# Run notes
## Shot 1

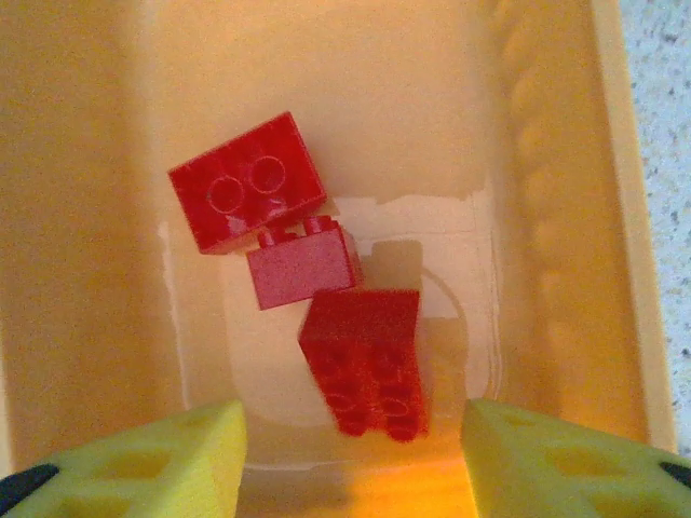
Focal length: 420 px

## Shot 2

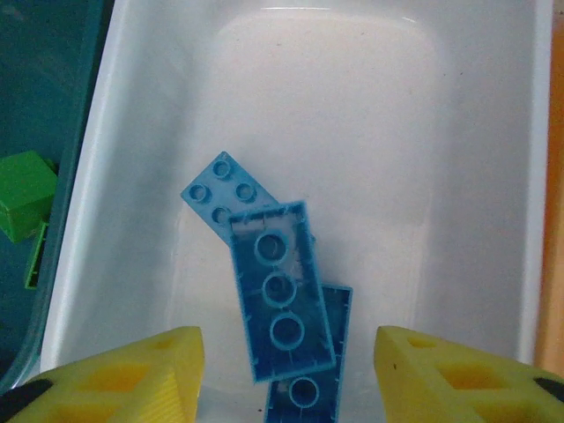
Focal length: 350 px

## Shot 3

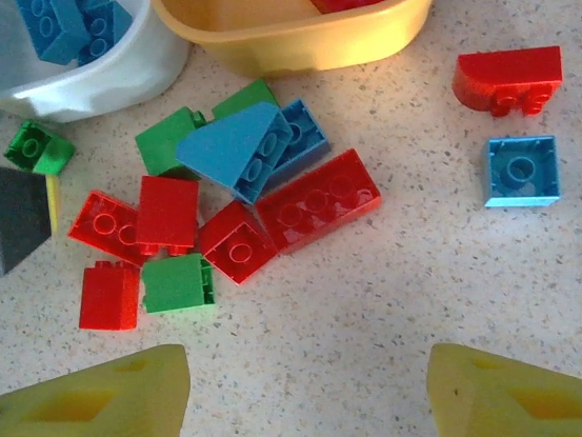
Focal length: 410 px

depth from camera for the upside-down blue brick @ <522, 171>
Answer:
I'd say 20.9 cm.
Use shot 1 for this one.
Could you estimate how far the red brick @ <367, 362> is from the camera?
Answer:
The red brick @ <367, 362> sits about 10.9 cm away.
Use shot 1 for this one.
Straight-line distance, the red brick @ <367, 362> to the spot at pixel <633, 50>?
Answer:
~14.7 cm
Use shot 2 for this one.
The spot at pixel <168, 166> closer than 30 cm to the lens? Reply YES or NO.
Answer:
YES
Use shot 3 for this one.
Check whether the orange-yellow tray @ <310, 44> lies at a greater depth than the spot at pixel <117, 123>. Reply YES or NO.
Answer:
NO
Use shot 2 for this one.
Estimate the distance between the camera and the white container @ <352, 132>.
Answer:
Approximately 18.6 cm.
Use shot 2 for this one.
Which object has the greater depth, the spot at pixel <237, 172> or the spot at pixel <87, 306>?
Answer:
The spot at pixel <237, 172> is deeper.
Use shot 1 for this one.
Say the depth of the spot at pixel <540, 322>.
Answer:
14.3 cm from the camera.
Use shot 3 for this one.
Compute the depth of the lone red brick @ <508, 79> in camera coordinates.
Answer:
The lone red brick @ <508, 79> sits about 19.8 cm away.
